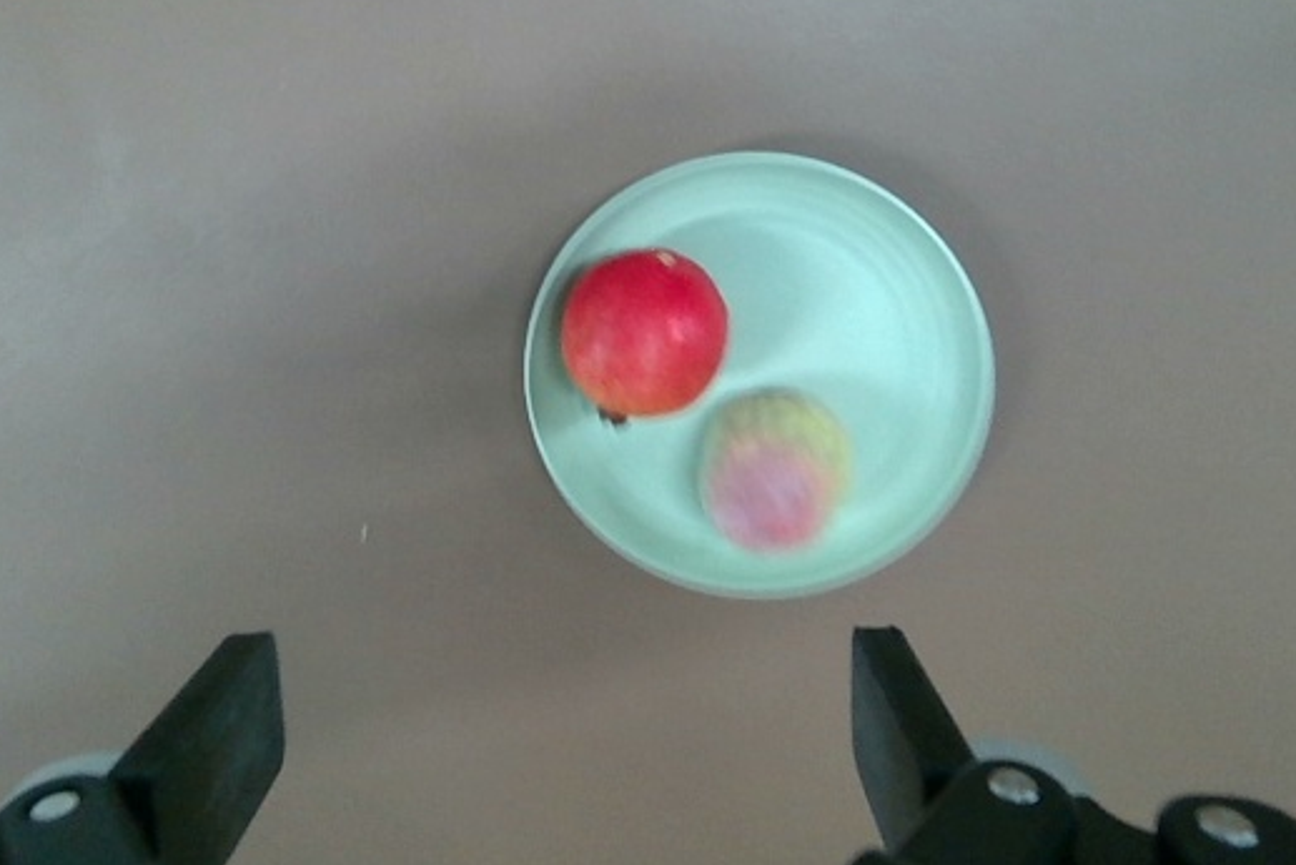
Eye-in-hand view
If a sorter got both items wrong, which would it have put in the 'small' bin: the pale green plate at (856, 312) or the red fruit at (642, 314)?
The pale green plate.
If the pale green plate at (856, 312) were pushed sideways toward the image's middle, would it go left or right?
Left.
Photographed from the same distance, which would take up fewer pixels in the image, the red fruit at (642, 314) or the pale green plate at (856, 312)?
The red fruit.
